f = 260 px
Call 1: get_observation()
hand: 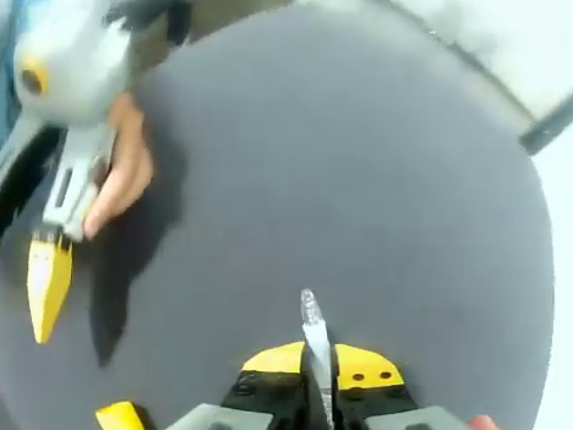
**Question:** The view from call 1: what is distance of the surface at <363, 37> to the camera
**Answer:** 399 mm

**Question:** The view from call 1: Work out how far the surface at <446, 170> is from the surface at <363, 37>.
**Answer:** 318 mm

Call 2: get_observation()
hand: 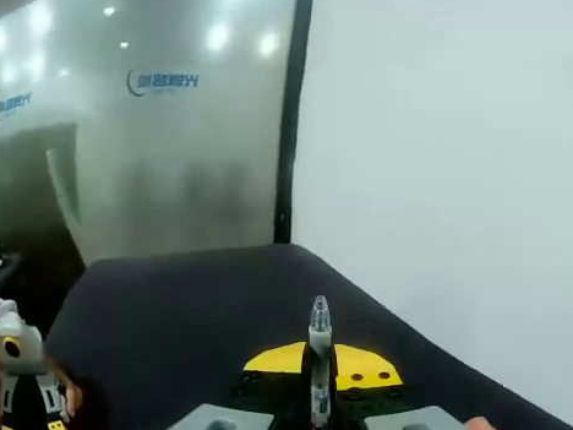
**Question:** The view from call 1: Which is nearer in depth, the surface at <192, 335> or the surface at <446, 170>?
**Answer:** the surface at <192, 335>

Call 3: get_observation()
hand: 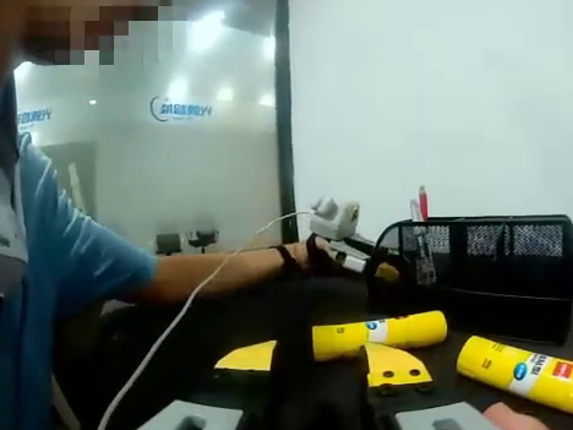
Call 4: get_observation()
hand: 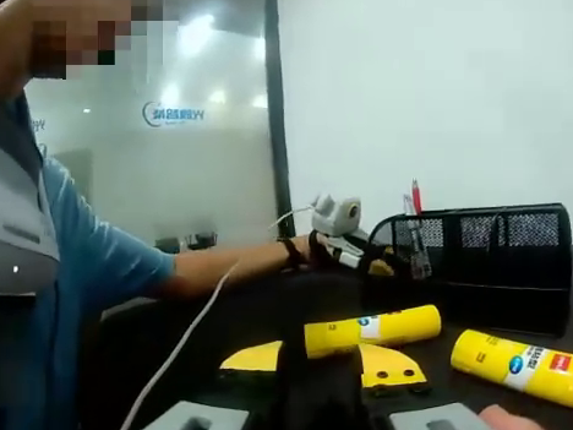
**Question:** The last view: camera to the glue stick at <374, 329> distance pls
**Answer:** 178 mm

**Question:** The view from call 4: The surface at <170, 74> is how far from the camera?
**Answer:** 836 mm

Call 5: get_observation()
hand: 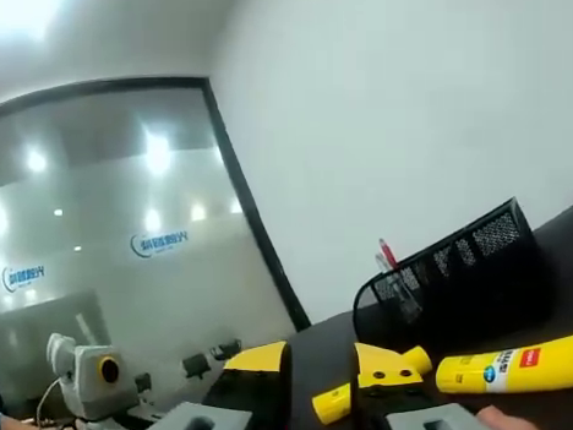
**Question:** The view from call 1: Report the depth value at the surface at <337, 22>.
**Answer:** 407 mm

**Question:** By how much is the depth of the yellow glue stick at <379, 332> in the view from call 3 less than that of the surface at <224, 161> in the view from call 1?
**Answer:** 36 mm

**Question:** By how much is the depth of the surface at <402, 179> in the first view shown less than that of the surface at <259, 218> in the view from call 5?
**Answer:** 912 mm

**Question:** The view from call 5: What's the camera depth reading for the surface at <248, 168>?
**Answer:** 1189 mm

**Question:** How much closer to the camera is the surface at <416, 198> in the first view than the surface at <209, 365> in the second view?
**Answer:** 81 mm

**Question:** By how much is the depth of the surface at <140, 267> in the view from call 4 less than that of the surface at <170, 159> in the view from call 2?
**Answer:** 453 mm

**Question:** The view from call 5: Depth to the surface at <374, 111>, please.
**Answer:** 636 mm

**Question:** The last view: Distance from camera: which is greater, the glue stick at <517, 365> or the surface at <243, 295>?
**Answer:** the surface at <243, 295>

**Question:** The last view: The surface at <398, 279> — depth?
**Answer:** 311 mm

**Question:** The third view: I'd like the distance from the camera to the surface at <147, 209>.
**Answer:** 804 mm

